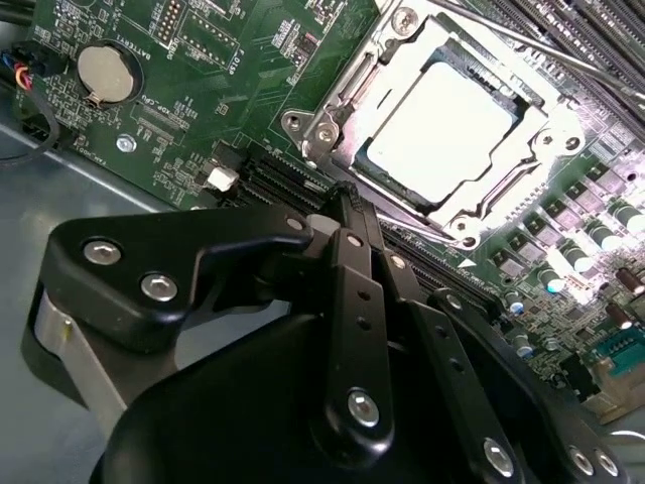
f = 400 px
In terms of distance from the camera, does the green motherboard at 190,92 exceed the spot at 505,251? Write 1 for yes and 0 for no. 0
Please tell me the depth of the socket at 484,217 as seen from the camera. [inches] 7
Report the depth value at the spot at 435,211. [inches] 7
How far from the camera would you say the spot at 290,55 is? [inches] 6
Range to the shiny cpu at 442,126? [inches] 6
